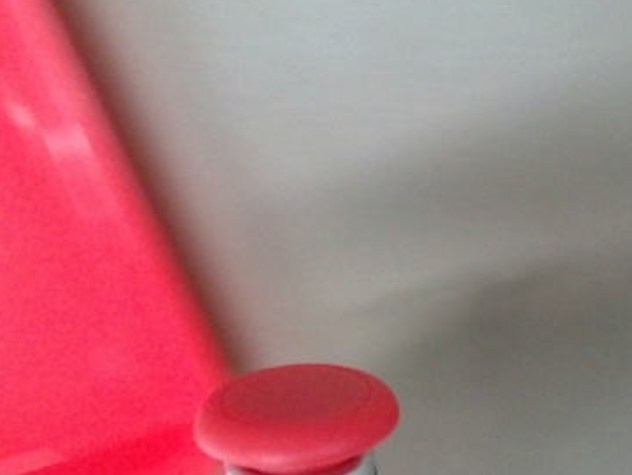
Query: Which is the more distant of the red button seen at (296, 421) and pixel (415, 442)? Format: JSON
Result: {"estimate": "pixel (415, 442)"}
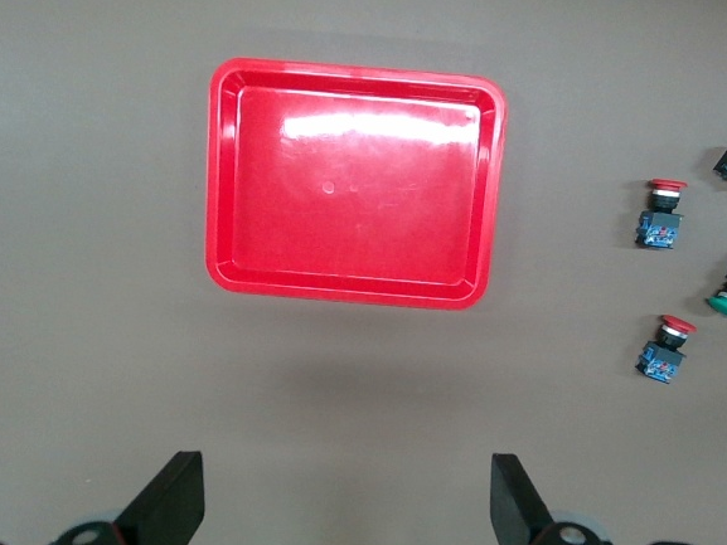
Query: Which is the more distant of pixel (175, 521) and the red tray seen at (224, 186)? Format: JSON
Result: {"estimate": "red tray seen at (224, 186)"}
